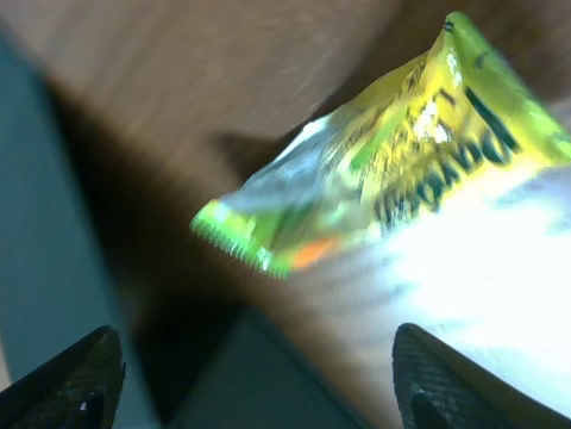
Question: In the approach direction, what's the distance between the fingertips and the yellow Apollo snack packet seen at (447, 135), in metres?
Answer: 0.019m

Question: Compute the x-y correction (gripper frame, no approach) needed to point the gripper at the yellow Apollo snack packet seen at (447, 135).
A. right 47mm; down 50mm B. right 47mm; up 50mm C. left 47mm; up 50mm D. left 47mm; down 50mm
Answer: B. right 47mm; up 50mm

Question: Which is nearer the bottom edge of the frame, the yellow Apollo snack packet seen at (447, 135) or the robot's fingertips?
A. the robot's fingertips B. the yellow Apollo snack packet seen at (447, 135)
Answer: A. the robot's fingertips

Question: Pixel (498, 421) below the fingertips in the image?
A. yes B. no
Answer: A. yes

